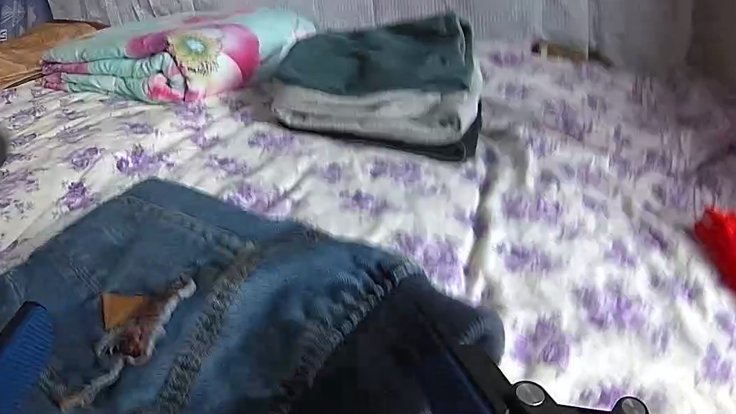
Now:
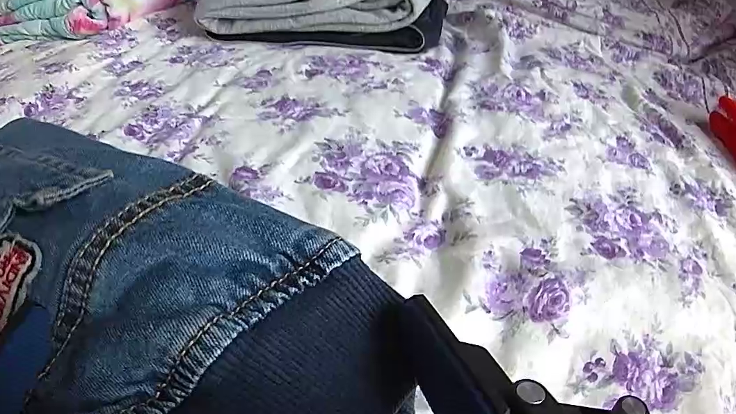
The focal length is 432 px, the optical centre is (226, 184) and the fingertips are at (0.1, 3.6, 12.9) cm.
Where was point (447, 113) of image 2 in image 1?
[483, 217]
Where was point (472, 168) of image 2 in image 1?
[502, 259]
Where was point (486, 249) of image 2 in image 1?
[513, 317]
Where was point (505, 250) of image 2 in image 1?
[526, 319]
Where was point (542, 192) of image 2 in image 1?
[553, 280]
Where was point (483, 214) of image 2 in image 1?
[510, 294]
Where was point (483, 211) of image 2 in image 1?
[510, 291]
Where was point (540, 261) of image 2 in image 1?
[550, 327]
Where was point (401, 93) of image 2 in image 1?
[448, 198]
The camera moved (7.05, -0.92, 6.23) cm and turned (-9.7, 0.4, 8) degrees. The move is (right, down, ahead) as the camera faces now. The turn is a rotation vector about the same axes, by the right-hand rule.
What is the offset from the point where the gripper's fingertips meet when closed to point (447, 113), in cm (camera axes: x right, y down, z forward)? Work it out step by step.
In image 1: (483, 217)
Lens distortion: too large to triangulate
Depth ≈ 28.1 cm
Right of the camera ≈ 16.0 cm
Down from the camera ≈ -5.2 cm
From the fingertips = (right, down, depth) - fingertips = (16.0, -5.2, 28.1) - (0.1, 3.6, 12.9) = (15.9, -8.8, 15.2) cm
Would the fingertips close on that exact spot? no
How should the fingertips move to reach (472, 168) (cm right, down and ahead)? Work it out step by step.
In image 1: (502, 259)
Lens distortion: too large to triangulate
Depth ≈ 22.4 cm
Right of the camera ≈ 14.4 cm
Down from the camera ≈ -0.9 cm
From the fingertips = (right, down, depth) - fingertips = (14.4, -0.9, 22.4) - (0.1, 3.6, 12.9) = (14.3, -4.5, 9.5) cm
Would the fingertips close on that exact spot? no
